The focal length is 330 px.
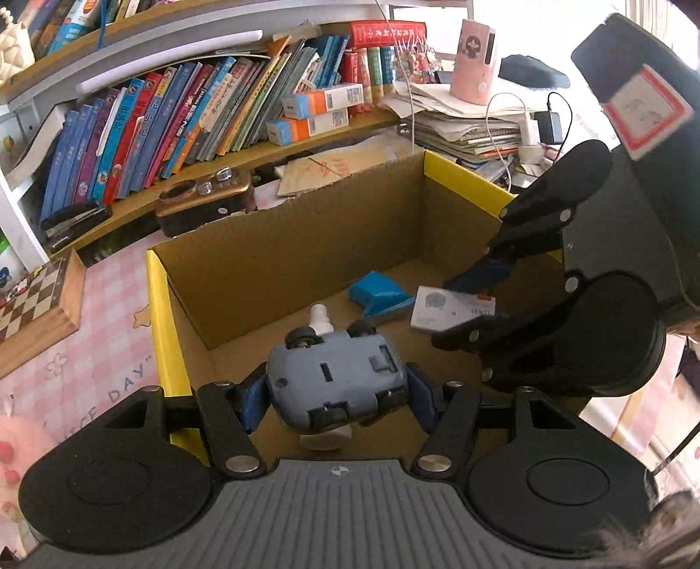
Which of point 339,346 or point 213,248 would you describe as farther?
point 213,248

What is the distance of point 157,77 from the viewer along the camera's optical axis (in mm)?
369

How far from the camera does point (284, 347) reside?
0.413 feet

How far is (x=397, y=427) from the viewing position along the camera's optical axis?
0.210 m

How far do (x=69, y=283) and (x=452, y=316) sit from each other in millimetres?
437

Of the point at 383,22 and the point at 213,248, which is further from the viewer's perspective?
the point at 383,22

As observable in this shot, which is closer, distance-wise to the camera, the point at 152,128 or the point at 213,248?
the point at 213,248

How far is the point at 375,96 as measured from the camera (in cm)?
56.8

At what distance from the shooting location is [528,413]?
2.88 inches

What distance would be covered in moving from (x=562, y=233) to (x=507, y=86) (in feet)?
3.491

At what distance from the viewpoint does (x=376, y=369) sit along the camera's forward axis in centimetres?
12.6

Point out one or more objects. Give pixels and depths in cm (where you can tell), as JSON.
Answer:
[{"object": "chessboard", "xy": [35, 302]}, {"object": "brown radio", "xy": [205, 201], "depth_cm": 37.0}, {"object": "cardboard box", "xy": [280, 245], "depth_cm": 24.0}, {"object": "stapler", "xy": [74, 219], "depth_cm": 38.5}, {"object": "grey toy car", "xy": [334, 376], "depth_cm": 12.0}, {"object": "pink mat", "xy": [105, 350], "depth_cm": 28.0}]

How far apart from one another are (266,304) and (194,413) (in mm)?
182

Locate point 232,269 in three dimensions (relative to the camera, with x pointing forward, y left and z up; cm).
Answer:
(23.2, 7.7, 1.6)

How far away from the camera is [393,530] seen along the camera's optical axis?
1.69 inches

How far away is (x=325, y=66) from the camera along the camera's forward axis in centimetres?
51.0

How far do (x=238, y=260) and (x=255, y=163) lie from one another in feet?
1.064

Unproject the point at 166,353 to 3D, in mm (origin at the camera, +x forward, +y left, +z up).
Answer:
(131, 77, -28)
